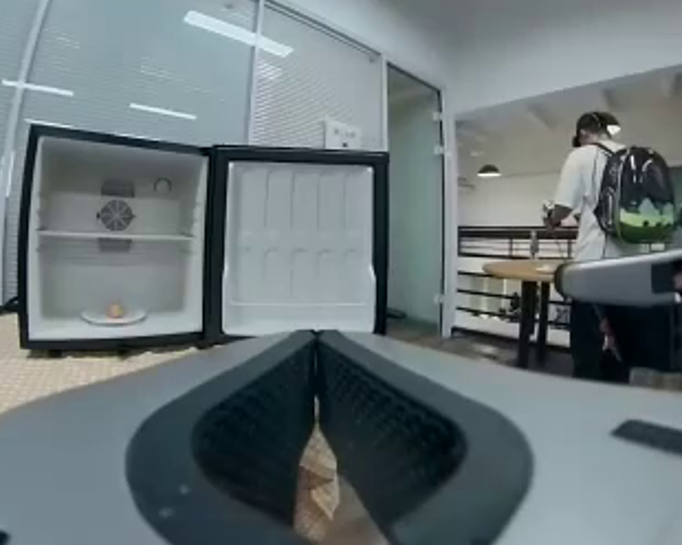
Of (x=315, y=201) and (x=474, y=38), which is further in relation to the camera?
(x=474, y=38)

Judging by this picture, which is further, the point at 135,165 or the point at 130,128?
the point at 130,128

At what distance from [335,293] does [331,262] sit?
0.230 feet

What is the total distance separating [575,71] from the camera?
81.48 inches

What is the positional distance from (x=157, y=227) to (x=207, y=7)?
1330 mm

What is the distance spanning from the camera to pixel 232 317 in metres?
0.729

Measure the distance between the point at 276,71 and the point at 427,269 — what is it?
7.108ft

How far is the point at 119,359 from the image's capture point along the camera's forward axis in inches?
25.36

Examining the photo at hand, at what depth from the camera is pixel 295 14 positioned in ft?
5.346

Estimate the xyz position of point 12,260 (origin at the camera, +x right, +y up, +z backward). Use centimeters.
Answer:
(-125.9, -4.5, -96.2)

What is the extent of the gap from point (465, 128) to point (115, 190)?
337.4 centimetres

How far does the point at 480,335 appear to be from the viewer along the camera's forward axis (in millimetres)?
2973

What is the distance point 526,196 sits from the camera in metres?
3.274

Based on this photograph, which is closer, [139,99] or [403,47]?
[139,99]

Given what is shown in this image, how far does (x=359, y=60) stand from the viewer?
6.775ft

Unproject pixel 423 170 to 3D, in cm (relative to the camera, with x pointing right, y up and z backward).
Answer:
(77.2, 90.5, -291.5)

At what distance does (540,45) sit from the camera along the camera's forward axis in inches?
86.59
